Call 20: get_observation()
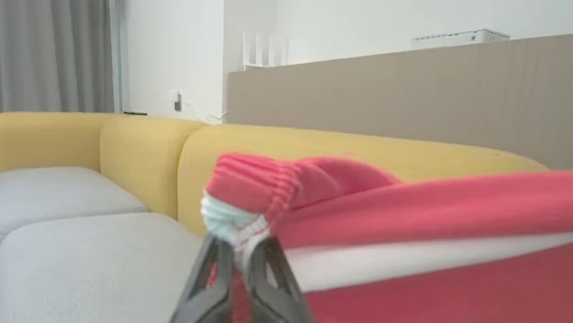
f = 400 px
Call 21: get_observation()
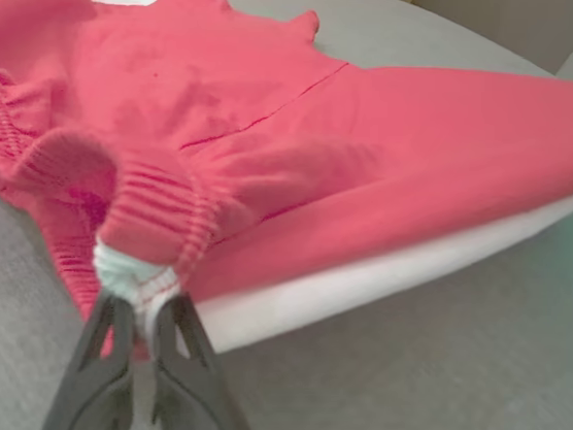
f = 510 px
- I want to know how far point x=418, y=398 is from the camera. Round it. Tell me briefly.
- Looks like 19 centimetres.
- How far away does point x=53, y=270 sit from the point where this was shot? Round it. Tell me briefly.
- 16 centimetres from the camera.
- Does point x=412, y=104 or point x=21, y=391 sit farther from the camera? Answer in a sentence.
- Point x=412, y=104 is further away.
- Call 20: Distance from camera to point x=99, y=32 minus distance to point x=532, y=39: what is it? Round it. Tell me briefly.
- By about 236 centimetres.
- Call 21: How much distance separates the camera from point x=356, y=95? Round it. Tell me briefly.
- Depth: 29 centimetres.
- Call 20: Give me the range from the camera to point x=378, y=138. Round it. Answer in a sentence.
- That's 90 centimetres.
